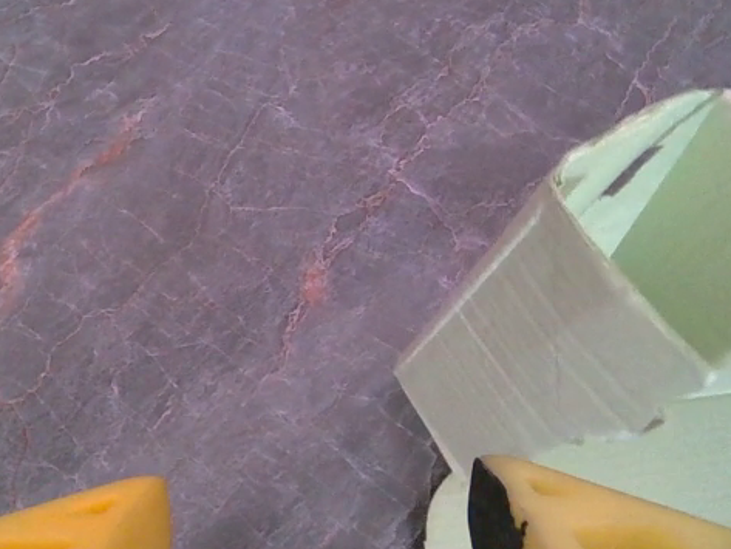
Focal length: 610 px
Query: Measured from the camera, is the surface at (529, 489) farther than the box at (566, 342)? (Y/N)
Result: N.
